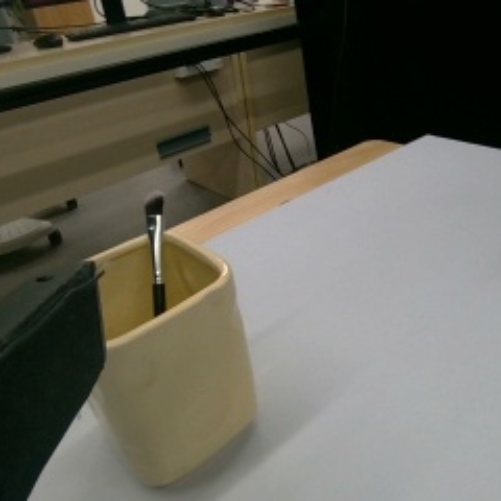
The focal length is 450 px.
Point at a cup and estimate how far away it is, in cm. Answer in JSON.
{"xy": [172, 380], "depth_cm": 21.4}
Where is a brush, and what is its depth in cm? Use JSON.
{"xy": [157, 251], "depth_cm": 25.9}
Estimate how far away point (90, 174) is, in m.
1.435
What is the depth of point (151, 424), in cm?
21.9
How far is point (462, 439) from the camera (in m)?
0.252
